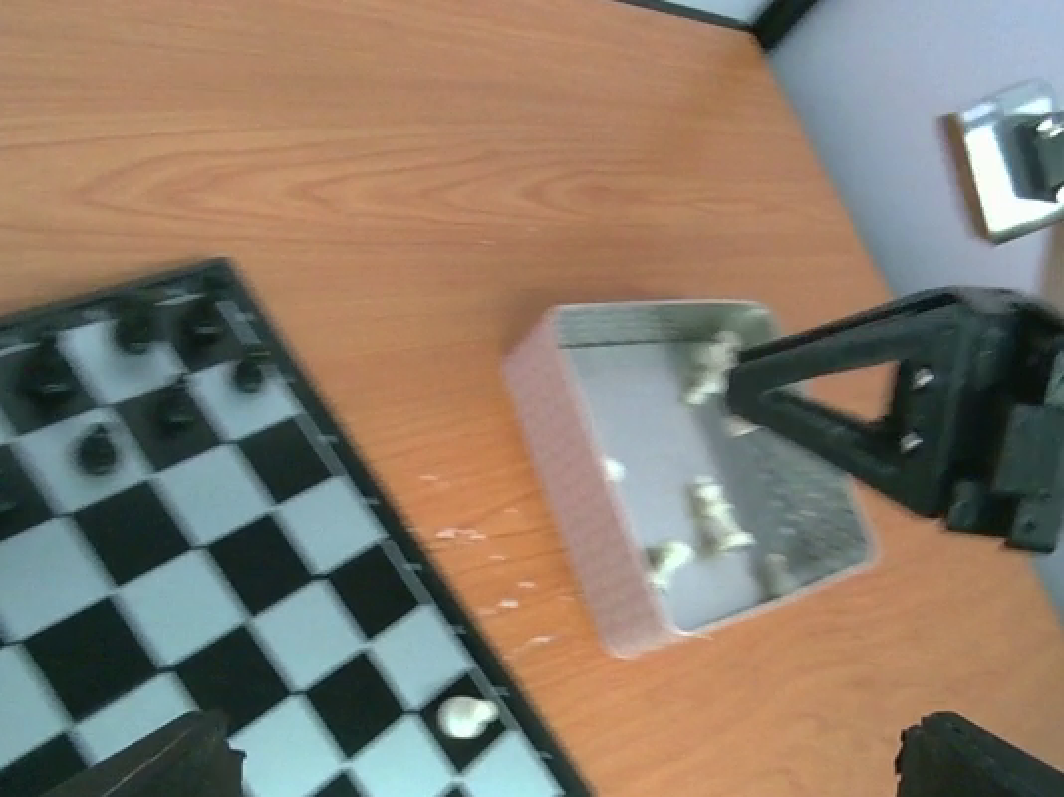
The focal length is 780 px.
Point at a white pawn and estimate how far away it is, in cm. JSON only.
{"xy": [461, 716], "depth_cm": 30.5}
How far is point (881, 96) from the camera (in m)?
0.715
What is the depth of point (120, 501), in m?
0.275
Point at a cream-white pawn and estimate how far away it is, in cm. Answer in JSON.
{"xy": [714, 509], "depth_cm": 43.5}
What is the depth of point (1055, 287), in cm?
23.5
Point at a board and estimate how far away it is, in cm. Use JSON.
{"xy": [164, 538], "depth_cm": 27.8}
